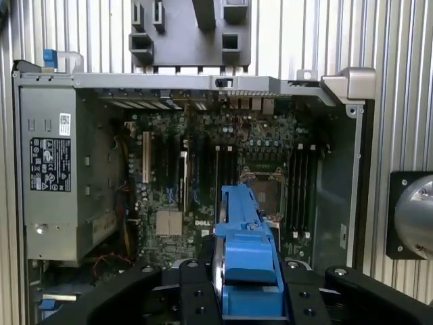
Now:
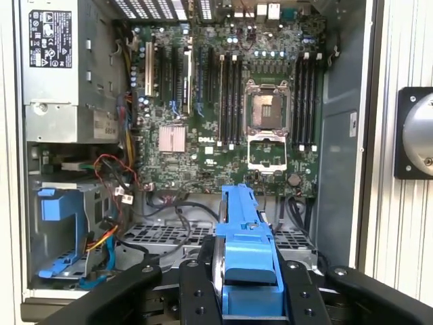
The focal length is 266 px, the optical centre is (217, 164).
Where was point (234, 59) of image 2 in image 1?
[229, 150]
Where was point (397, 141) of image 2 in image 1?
[389, 223]
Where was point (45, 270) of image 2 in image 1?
out of view
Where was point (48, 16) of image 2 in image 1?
[48, 143]
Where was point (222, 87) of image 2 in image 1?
[217, 174]
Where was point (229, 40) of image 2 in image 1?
[224, 129]
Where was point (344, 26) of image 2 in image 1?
[336, 130]
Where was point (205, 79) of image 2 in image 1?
[201, 165]
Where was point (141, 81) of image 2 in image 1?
[138, 166]
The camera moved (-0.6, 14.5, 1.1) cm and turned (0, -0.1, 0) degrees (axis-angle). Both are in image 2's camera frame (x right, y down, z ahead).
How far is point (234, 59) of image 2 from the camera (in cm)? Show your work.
Match in image 1: (229, 150)
Lens distortion: small
Corrected for the turn = (229, 150) rotated by (0, 0.1, 0) degrees = (229, 150)
Shift in y = 150 - 59 = 91 px
Pixels from centre = 150 - 164 = -14 px
Depth = (focal length * move down - pixels from centre * move ahead) / shift = (266 * 14.5 - (-14) * 1.1) / 91 = (3857 - (-15.4)) / 91 = 3872.4 / 91 = 42.6 cm
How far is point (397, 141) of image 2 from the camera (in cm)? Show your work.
Match in image 1: (389, 223)
Lens distortion: small
Corrected for the turn = (389, 223) rotated by (0, 0.1, 0) degrees = (390, 223)
Shift in y = 223 - 141 = 82 px
Pixels from centre = 223 - 164 = 59 px
Depth = (focal length * move down - pixels from centre * move ahead) / shift = (266 * 14.5 - 59 * 1.1) / 82 = (3857 - 64.9) / 82 = 3792.1 / 82 = 46.2 cm
